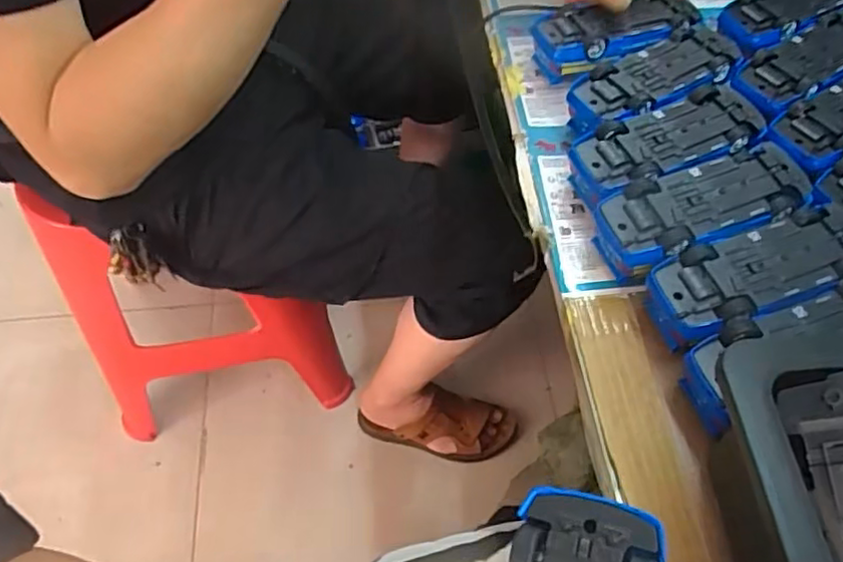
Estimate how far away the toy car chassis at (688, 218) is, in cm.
41.1
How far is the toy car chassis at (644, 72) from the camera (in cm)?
47.8
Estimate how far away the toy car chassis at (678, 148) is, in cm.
44.1
